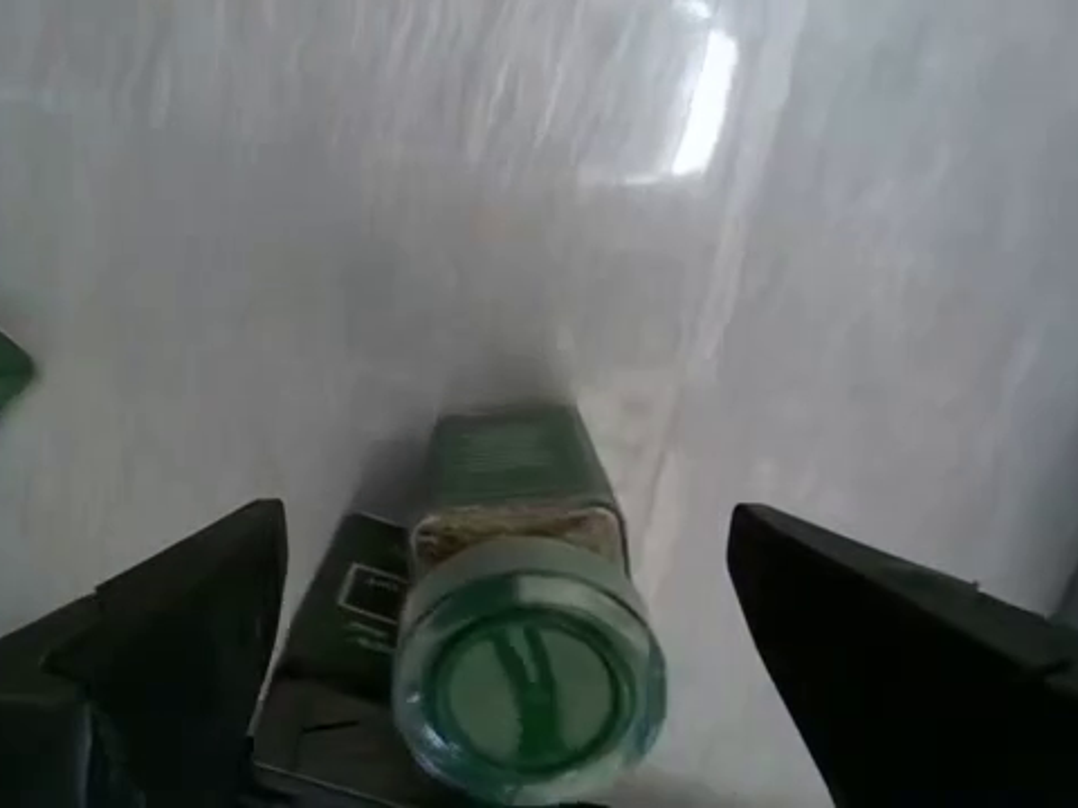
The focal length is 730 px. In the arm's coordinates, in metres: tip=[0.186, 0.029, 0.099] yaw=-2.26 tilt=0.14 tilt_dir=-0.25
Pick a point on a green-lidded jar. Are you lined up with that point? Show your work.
Green-lidded jar: pixel (528, 660)
Where the gripper would land: (502, 389)
Error right in the picture ≈ 0.002 m
Error up in the picture ≈ -0.018 m
Picture right, in the arm's axes = (cos(yaw), sin(yaw)) = (cos(-2.26), sin(-2.26)) = (-0.636, -0.772)
Picture up, in the arm's axes = (-sin(yaw), cos(yaw)) = (0.772, -0.636)
Move = error right · picture right + error up · picture up = 0.002 · (-0.636, -0.772) + (-0.018) · (0.772, -0.636) = (-0.015, 0.010) m
Goal = tip + move = (0.186, 0.029) + (-0.015, 0.010) = (0.171, 0.039) m
Length of the move = √((-0.015)² + 0.010²) = 0.018 m
Lined up (within 0.02 m)? 0.018 < 0.02, so yes
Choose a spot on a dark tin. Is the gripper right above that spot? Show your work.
Dark tin: pixel (355, 611)
Where the gripper would land: (502, 389)
Error right in the picture ≈ -0.035 m
Error up in the picture ≈ -0.043 m
Picture right, in the arm's axes = (cos(yaw), sin(yaw)) = (cos(-2.26), sin(-2.26)) = (-0.636, -0.772)
Picture up, in the arm's axes = (-sin(yaw), cos(yaw)) = (0.772, -0.636)
Move = error right · picture right + error up · picture up = -0.035 · (-0.636, -0.772) + (-0.043) · (0.772, -0.636) = (-0.011, 0.054) m
Goal = tip + move = (0.186, 0.029) + (-0.011, 0.054) = (0.175, 0.083) m
Length of the move = √((-0.011)² + 0.054²) = 0.055 m
Lined up (within 0.02 m)? 0.055 ≥ 0.02, so no
